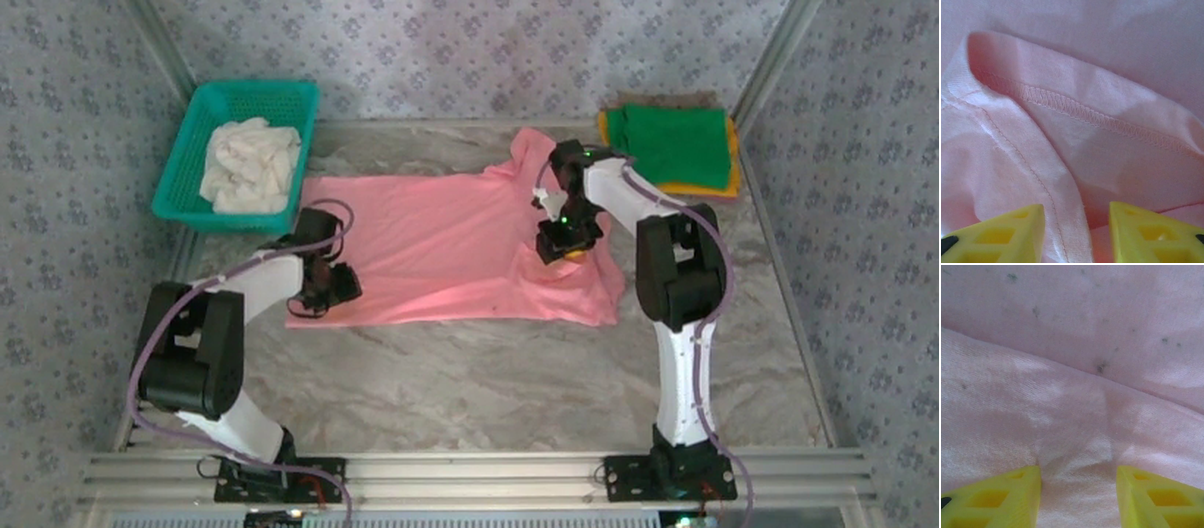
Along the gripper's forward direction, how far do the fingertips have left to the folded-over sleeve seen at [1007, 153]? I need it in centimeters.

2.4 centimeters.

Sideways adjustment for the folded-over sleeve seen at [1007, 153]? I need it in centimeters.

Left: 3.4 centimeters.

